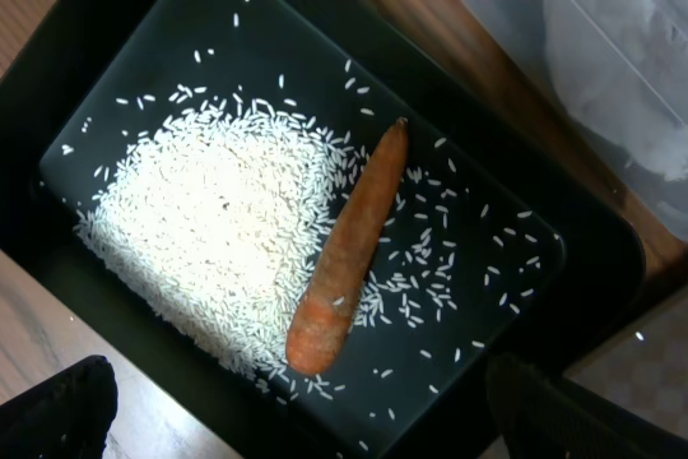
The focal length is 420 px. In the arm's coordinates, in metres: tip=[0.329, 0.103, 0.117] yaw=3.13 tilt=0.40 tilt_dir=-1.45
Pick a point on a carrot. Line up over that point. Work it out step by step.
Carrot: at (325, 313)
Spot straight below the gripper: (308, 288)
Gap right in the image ≈ 0.008 m
Gap up in the image ≈ -0.010 m
Image right, in the arm's axes = (cos(yaw), sin(yaw)) = (cos(3.13), sin(3.13)) = (-1.000, 0.012)
Image up, in the arm's axes = (-sin(yaw), cos(yaw)) = (-0.012, -1.000)
Move = gap right × image right + gap up × image up = 0.008 × (-1.000, 0.012) + (-0.010) × (-0.012, -1.000) = (-0.008, 0.010) m
Goal = tip + move = (0.329, 0.103) + (-0.008, 0.010) = (0.321, 0.113) m
Length of the move = √((-0.008)² + 0.010²) = 0.013 m
Lined up already (within 0.02 m)? 0.013 < 0.02, so yes
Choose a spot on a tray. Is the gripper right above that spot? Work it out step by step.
Tray: at (89, 68)
Spot straight below the gripper: (308, 288)
Gap right in the image ≈ -0.116 m
Gap up in the image ≈ 0.110 m
Image right, in the arm's axes = (cos(yaw), sin(yaw)) = (cos(3.13), sin(3.13)) = (-1.000, 0.012)
Image up, in the arm's axes = (-sin(yaw), cos(yaw)) = (-0.012, -1.000)
Move = gap right × image right + gap up × image up = -0.116 × (-1.000, 0.012) + 0.110 × (-0.012, -1.000) = (0.115, -0.111) m
Goal = tip + move = (0.329, 0.103) + (0.115, -0.111) = (0.444, -0.008) m
Length of the move = √(0.115² + (-0.111)²) = 0.160 m
Lined up (within 0.02 m)? 0.160 ≥ 0.02, so no
